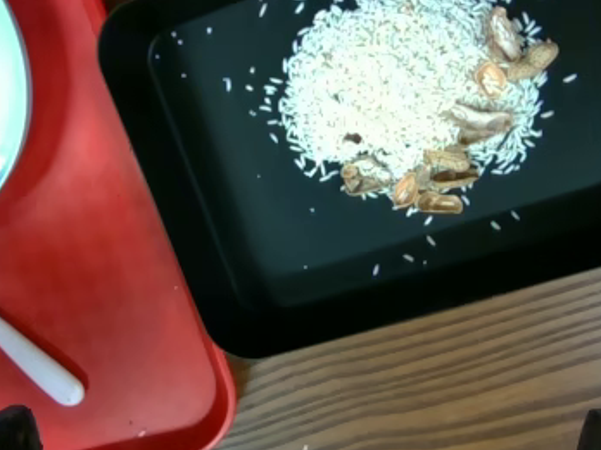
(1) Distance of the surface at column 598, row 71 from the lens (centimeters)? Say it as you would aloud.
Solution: twenty-seven centimetres
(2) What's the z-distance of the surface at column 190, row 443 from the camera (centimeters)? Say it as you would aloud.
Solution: thirty-four centimetres
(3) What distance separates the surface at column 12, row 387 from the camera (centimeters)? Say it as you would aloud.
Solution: thirty-six centimetres
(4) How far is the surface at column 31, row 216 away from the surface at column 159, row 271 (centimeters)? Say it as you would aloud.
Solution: eight centimetres
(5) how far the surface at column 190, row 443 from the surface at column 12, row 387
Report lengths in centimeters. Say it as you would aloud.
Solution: twelve centimetres
